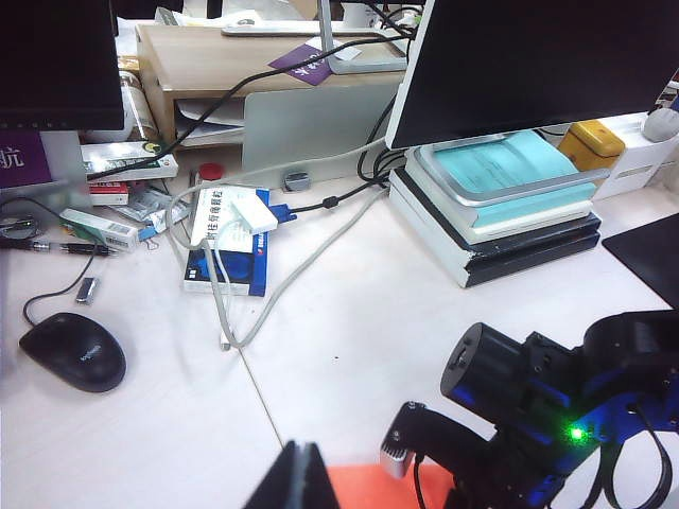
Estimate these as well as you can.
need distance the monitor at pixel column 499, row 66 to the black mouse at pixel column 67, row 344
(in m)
Somewhere around 0.543 meters.
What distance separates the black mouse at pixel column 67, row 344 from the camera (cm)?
47.1 centimeters.
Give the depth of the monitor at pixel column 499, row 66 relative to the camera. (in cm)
It's roughly 55.0 centimeters from the lens.
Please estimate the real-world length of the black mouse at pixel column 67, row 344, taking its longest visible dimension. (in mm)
Probably 105 millimeters.
